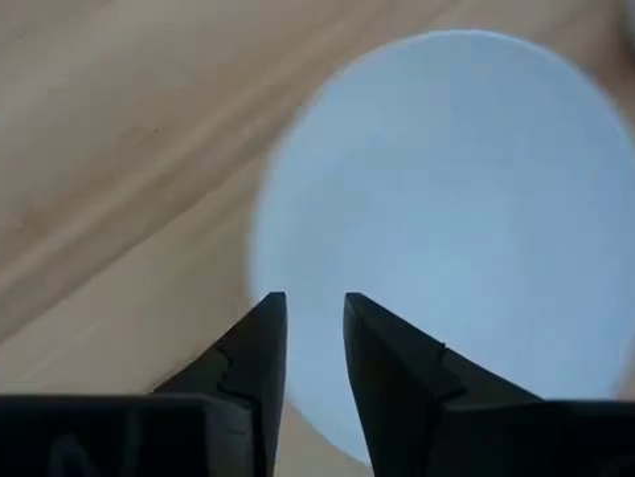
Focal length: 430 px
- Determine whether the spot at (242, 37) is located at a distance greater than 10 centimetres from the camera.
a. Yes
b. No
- a.
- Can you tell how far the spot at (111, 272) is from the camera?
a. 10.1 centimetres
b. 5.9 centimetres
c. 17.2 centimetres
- c.
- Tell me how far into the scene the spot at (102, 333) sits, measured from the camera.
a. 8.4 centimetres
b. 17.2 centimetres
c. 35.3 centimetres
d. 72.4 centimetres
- b.
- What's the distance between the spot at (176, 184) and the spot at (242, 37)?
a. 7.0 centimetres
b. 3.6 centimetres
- a.
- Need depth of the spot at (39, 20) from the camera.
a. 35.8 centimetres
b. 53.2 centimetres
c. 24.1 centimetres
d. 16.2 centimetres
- d.
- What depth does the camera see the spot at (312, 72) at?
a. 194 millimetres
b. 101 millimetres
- a.
